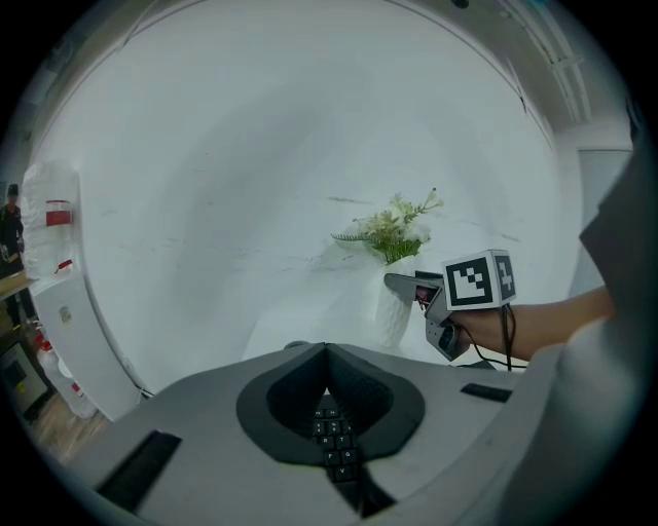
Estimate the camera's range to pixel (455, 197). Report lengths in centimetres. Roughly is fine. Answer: 39 cm
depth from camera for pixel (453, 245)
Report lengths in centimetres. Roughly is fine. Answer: 42 cm
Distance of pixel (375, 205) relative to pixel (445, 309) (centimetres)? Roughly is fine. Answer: 28 cm
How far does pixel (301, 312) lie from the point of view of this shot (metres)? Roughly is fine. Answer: 0.39 m
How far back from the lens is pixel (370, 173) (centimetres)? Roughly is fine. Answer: 34 cm
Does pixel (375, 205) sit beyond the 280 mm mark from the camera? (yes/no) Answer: Yes
